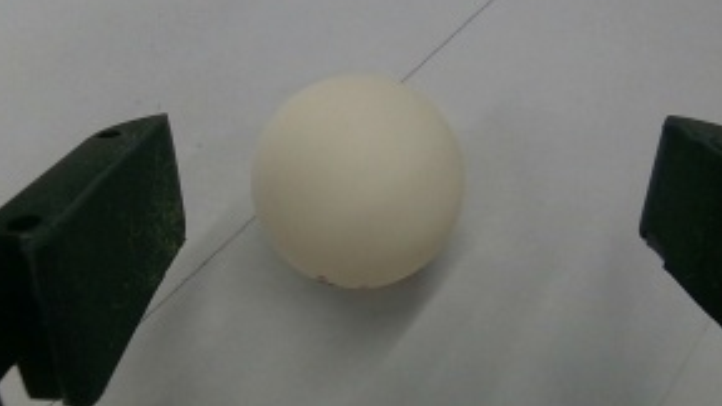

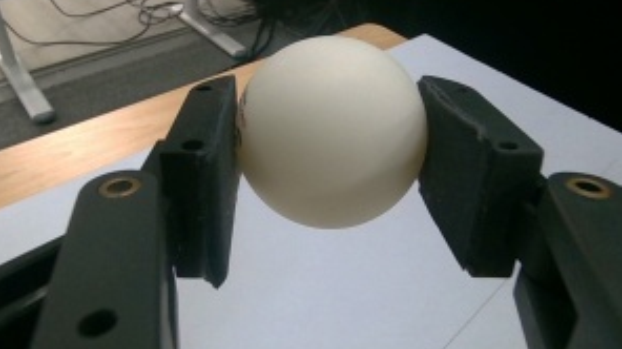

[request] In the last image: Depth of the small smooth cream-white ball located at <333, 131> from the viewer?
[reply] approx. 0.100 meters
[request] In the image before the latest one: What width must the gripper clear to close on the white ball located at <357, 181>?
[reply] approx. 0.037 meters
